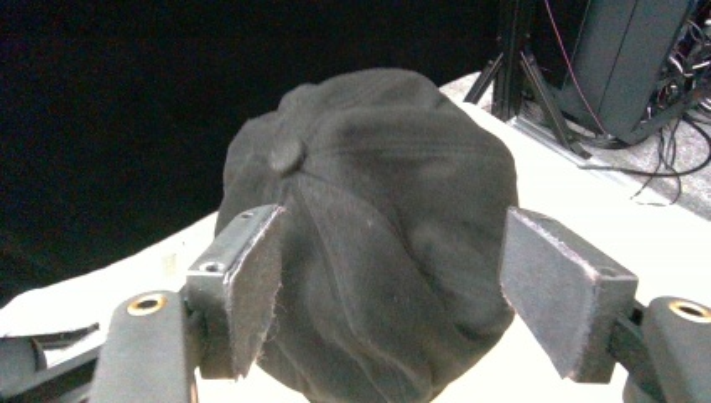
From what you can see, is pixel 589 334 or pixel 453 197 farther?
pixel 453 197

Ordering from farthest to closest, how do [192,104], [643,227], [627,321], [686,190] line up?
[686,190] > [192,104] > [643,227] > [627,321]

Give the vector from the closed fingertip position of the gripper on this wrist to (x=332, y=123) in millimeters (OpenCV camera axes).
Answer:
(-20, -47, 78)

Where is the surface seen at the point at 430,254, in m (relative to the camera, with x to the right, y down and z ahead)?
(0.041, 0.029, 0.201)

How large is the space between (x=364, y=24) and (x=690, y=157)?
1193 millimetres

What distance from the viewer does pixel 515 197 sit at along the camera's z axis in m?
0.220

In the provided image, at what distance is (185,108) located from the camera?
1.015 metres

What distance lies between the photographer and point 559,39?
1.233 m

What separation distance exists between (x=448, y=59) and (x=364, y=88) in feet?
4.332

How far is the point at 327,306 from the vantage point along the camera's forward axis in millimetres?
184

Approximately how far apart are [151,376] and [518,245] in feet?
0.270

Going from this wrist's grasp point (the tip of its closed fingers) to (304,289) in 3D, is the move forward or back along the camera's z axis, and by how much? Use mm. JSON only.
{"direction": "forward", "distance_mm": 76}

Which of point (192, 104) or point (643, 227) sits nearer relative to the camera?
point (643, 227)

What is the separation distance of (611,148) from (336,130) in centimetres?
148.8

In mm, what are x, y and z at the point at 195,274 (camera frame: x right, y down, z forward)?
(-29, 13, 66)

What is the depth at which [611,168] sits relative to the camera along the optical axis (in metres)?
1.267

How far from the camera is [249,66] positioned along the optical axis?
1037mm

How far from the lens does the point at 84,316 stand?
47.87 inches

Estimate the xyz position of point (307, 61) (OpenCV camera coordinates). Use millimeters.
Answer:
(-146, -432, 1124)

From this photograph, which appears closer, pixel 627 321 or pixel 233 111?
pixel 627 321

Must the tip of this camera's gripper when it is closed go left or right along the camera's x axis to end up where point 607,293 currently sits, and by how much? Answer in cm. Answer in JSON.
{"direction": "right", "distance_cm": 3.7}

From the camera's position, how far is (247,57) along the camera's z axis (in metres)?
1.018

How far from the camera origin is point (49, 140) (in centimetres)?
89.4

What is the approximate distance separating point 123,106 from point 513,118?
1409 millimetres

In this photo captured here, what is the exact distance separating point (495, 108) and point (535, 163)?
1159mm

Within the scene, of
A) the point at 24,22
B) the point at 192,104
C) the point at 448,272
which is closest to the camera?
the point at 448,272

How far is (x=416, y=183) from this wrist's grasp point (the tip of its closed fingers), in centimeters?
9.3
